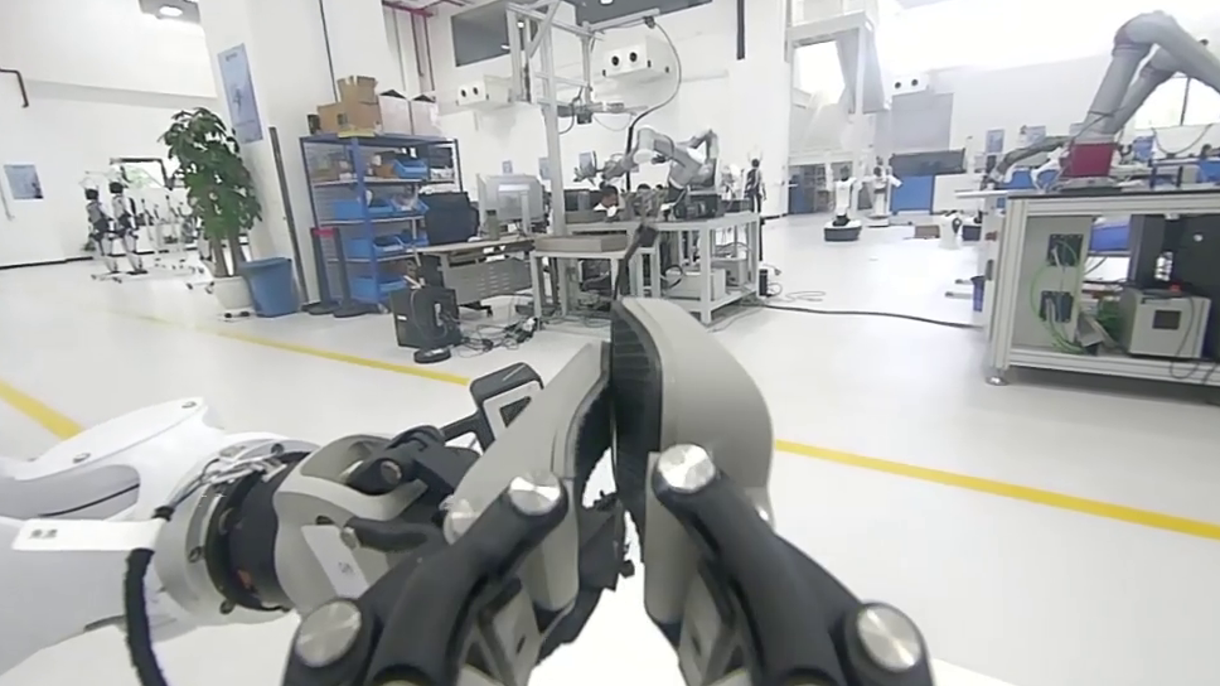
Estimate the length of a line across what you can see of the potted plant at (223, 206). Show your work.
Real size ≈ 47.0 cm
Edges: (196, 216), (256, 194)
Size in the image = √((256 − 196)² + (216 − 194)²) = 64 px
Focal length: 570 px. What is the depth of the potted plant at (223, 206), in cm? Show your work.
Depth = focal length × real size ÷ size in the image = 570 × 47.0 ÷ 64 = 418.6 cm
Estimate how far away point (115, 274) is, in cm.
596.1
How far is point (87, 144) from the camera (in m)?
6.28
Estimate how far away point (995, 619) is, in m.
1.33
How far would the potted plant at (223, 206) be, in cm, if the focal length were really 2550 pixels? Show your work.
Depth = focal length × real size ÷ size in the image = 2550 × 47.0 ÷ 64 = 1872.7 cm
